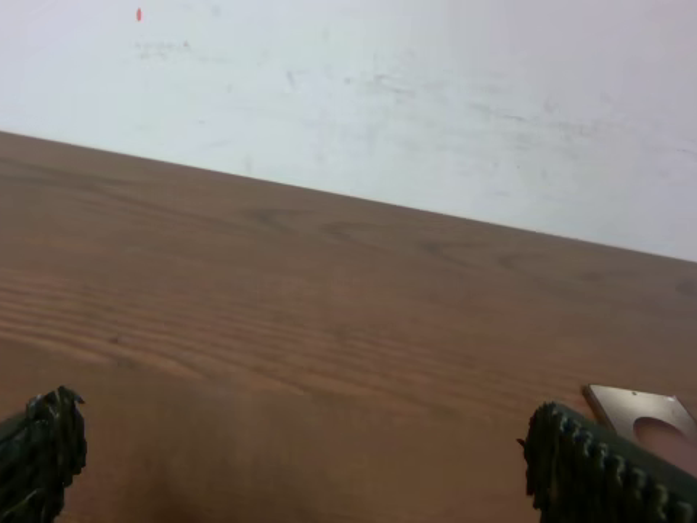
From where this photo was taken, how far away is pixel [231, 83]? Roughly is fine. around 53 centimeters
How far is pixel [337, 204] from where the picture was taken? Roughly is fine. around 59 centimeters
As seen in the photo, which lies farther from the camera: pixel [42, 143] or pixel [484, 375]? pixel [42, 143]
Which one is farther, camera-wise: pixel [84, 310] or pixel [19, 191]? pixel [19, 191]
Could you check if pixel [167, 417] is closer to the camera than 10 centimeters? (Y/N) N
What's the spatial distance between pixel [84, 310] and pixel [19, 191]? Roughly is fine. around 21 centimeters
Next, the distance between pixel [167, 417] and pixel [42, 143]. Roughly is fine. around 45 centimeters
